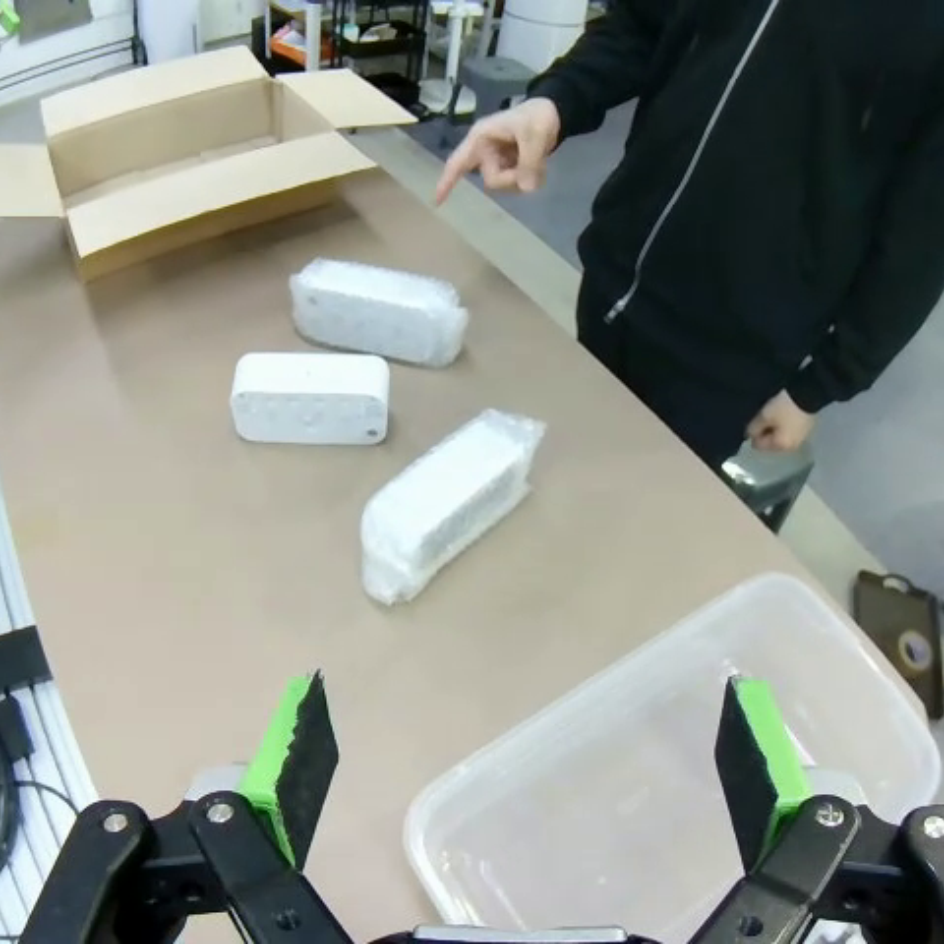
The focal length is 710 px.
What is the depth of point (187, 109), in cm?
87.8
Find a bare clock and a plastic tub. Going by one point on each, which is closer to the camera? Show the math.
Bare clock: at (309, 400), depth ≈ 58.2 cm
Plastic tub: at (642, 789), depth ≈ 47.6 cm
Compare the depths: 47.6 < 58.2
Closer: plastic tub
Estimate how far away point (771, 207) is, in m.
0.640
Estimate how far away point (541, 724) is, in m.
0.398
